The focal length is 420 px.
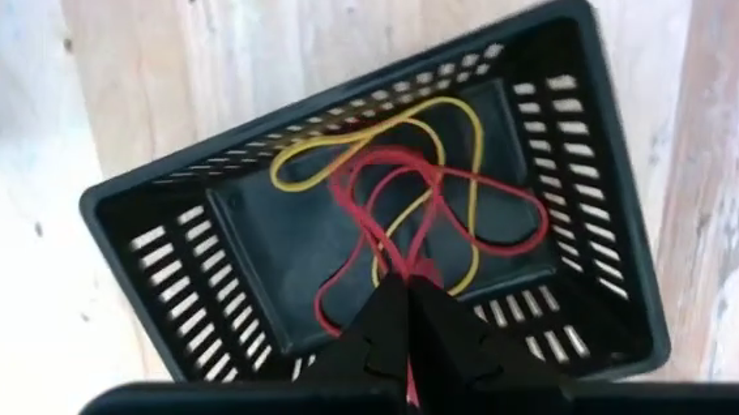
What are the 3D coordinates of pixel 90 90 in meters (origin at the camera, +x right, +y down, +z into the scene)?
(-0.114, -0.048, 0.171)

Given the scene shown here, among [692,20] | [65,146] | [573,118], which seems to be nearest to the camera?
[573,118]

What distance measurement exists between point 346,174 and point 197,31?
79mm

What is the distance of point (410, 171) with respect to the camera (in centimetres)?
16.8

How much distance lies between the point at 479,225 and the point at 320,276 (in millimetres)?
71

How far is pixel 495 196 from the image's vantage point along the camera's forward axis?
0.168 m

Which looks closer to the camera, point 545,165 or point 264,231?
point 545,165

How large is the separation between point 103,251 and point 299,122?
0.074 m

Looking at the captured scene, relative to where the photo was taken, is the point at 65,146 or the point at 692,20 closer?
the point at 692,20

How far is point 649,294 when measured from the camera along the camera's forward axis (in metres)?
0.123

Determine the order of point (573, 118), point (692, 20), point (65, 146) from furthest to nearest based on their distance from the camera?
point (65, 146) > point (692, 20) > point (573, 118)

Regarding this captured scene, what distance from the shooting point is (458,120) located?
0.162m

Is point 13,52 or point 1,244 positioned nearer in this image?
point 13,52

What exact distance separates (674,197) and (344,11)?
0.485 ft

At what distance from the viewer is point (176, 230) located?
0.154 m

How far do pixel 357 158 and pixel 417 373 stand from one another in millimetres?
97

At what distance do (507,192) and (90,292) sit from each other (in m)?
0.195

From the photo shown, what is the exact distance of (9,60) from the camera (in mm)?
170

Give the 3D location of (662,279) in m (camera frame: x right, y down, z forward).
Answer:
(0.123, 0.030, 0.177)

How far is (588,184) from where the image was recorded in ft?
0.429

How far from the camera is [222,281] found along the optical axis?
17.0 cm

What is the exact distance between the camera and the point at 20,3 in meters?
0.164

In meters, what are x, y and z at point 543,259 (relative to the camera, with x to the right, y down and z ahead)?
(0.071, 0.021, 0.172)
